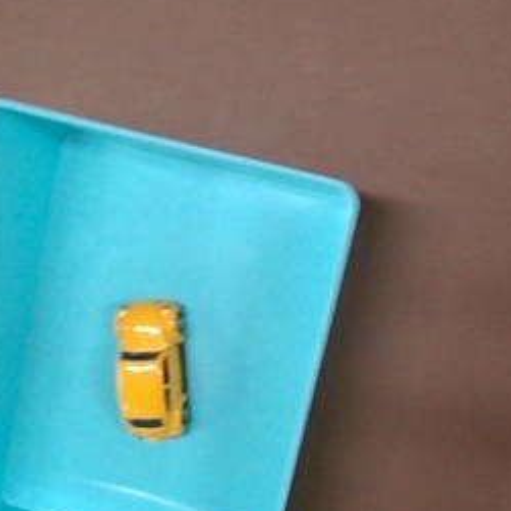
Question: Quick one: is the yellow beetle car under 3in wide?
Answer: Yes.

Question: How far away does the turquoise bin sit from the point where this was shot (inches)? Leave out the unit.
Answer: 22.9

Question: What is the direct line distance between the turquoise bin at pixel [233, 261] and the yellow beetle car at pixel [151, 369] (inches)? Leave out the unit.
Answer: 3.8

Question: Estimate the camera's range to the yellow beetle car. Report lengths in inches. Leave out the unit.
Answer: 22.1

Question: What is the true length of the yellow beetle car, not its size in pixels (inches)? Leave out the unit.
Answer: 4.1

